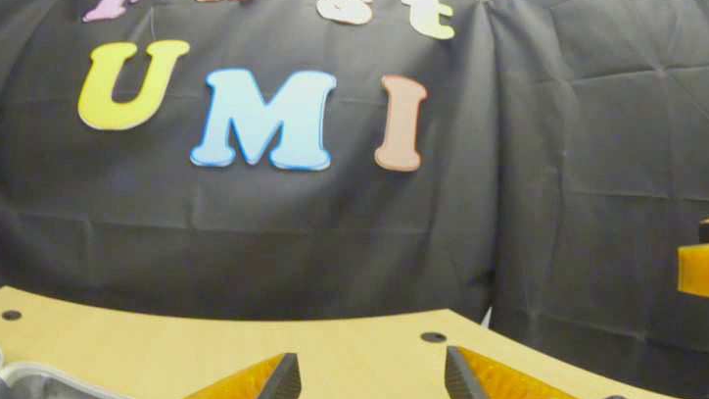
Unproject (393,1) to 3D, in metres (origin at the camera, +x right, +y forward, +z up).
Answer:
(0.129, 0.921, 0.819)

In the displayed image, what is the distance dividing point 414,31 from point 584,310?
1.174 meters

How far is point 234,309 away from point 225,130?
0.581 metres

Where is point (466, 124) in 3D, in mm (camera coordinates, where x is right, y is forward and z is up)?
(377, 988, 294)

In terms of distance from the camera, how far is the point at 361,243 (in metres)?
0.927

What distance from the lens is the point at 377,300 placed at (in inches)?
37.03

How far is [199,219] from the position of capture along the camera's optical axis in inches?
31.31

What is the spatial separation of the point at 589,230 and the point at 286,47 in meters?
1.104

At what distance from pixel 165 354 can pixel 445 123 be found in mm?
1044

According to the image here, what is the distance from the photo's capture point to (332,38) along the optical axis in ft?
2.898

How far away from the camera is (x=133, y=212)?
0.729 m

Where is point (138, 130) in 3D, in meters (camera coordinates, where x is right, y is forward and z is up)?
(-0.625, 0.731, 0.232)

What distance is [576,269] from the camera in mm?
737

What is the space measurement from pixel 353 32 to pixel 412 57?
220 mm

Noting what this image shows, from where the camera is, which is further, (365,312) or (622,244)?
(365,312)

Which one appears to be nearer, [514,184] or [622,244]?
[622,244]

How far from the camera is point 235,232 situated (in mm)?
827

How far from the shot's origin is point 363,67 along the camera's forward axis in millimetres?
914

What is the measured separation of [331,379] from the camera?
402 mm

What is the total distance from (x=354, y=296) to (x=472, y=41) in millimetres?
1092
